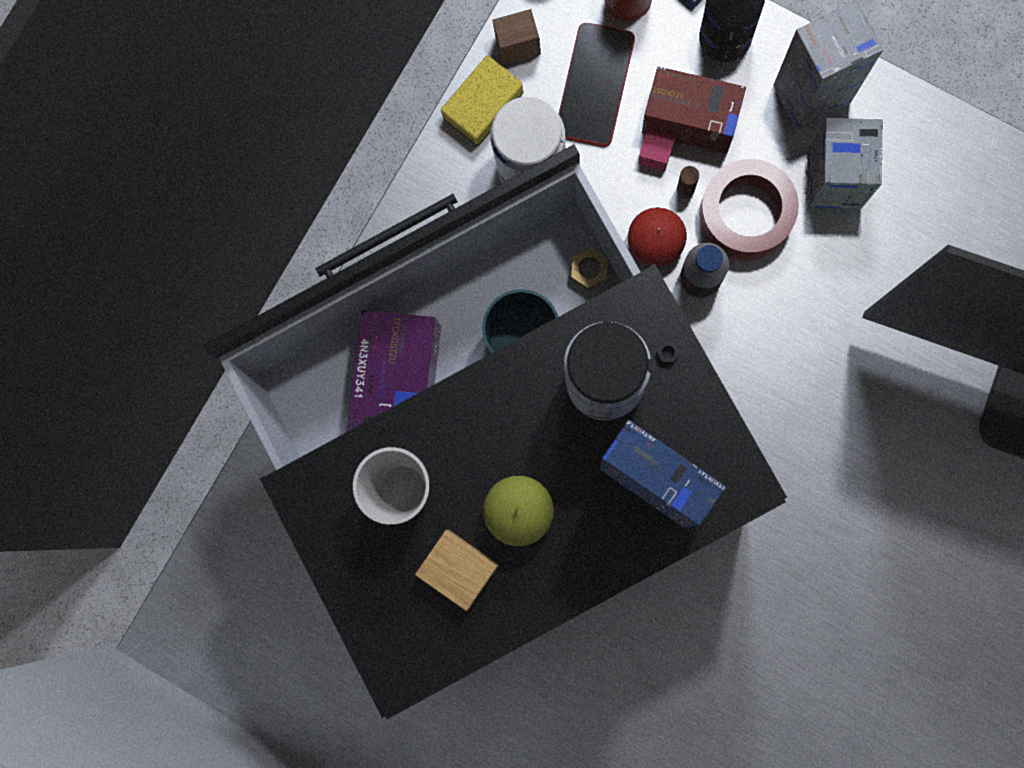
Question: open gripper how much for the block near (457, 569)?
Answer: 0.06 metres.

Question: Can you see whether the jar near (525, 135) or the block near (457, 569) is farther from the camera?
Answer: The jar.

